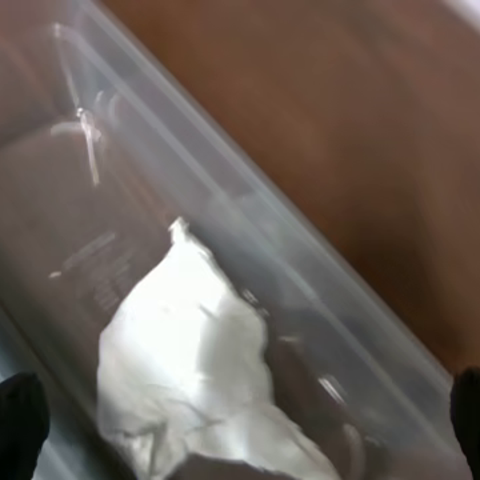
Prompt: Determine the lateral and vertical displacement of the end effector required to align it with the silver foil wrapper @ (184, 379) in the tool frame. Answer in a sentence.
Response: Move the gripper 3.0 cm to the left and 8.7 cm down.

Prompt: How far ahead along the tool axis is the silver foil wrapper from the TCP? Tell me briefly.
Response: Looks like 9.5 cm.

